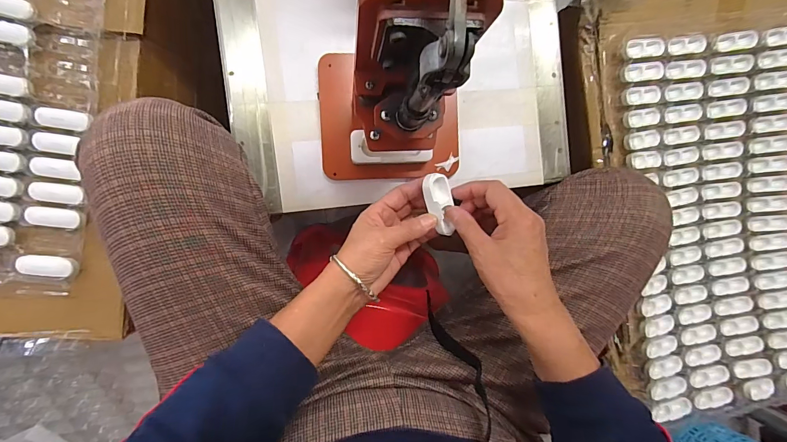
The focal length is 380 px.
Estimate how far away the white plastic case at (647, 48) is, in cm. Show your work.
Edges: (625, 50), (665, 45)
Physical size ≈ 5.7 cm
Apparent size = sqrt((665 - 625)^2 + (50 - 45)^2) = 40 px
Depth = focal length * physical size / apparent size = 380 * 5.7 / 40 = 54.1 cm
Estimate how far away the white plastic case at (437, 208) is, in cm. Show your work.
Edges: (432, 173), (447, 236)
Physical size ≈ 6.4 cm
Apparent size = sqrt((447 - 432)^2 + (236 - 173)^2) = 65 px
Depth = focal length * physical size / apparent size = 380 * 6.4 / 65 = 37.4 cm
